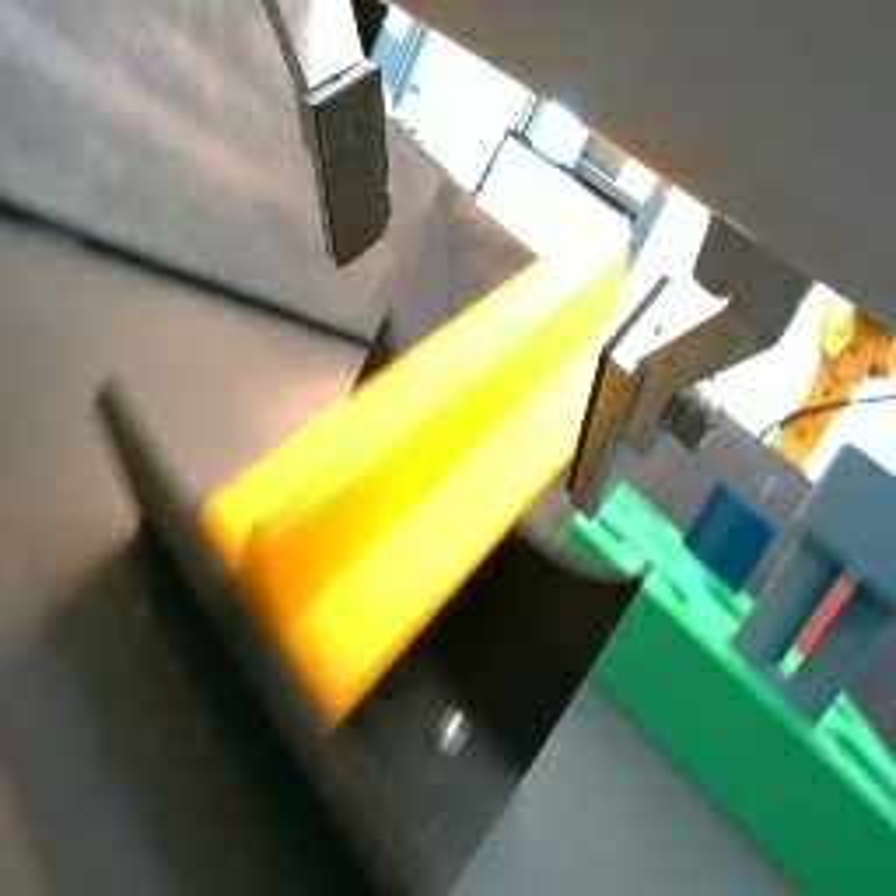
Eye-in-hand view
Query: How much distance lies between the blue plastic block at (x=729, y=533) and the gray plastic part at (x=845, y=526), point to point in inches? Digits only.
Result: 6.5
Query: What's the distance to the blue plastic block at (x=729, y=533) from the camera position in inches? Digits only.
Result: 16.6
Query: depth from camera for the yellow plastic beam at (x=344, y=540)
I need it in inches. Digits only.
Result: 4.9
